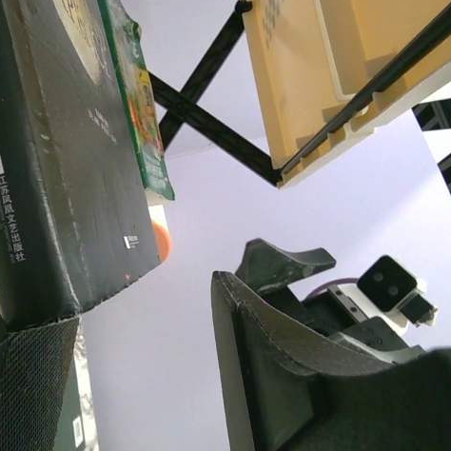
Question: Does the dark-spined book at column 29, row 68 lie left or right of the jaws?
Answer: left

Question: What's the distance to the dark-spined book at column 29, row 68 from the camera position? I need it in centimeters. No need to be exact. Number only.
Answer: 10

